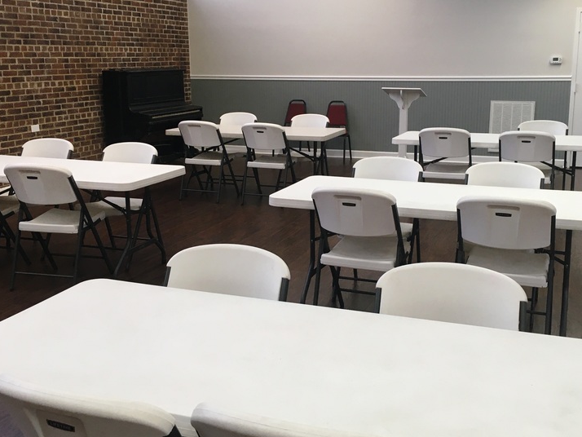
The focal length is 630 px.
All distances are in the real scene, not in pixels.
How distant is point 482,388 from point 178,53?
8796mm

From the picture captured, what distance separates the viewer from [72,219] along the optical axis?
157 inches

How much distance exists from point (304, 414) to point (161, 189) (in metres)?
5.98

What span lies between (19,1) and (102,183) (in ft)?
12.7

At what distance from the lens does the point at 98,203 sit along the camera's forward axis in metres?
4.44

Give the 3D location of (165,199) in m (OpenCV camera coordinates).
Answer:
(-1.28, -0.20, 6.53)

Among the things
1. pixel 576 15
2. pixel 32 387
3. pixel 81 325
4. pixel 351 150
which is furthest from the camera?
pixel 351 150

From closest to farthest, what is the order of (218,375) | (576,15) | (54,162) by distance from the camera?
(218,375) < (54,162) < (576,15)

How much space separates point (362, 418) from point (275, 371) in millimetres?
272

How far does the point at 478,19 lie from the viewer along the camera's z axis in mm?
8092

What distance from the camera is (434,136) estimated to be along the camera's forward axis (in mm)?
5504

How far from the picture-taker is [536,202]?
104 inches

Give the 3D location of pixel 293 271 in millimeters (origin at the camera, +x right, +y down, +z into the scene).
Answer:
(20, 353, 4242)

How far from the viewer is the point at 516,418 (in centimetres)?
128

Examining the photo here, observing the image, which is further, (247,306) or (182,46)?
(182,46)

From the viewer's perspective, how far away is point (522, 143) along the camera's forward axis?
5167 millimetres

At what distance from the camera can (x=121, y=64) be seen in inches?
321

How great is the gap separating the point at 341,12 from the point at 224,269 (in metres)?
7.32

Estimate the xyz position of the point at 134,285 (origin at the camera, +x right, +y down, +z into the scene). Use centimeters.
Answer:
(-50, 22, 209)

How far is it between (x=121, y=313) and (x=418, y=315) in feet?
2.89

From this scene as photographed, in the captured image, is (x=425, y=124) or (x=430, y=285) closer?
(x=430, y=285)

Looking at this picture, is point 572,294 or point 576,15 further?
point 576,15

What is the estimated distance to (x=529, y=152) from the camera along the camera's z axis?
518cm
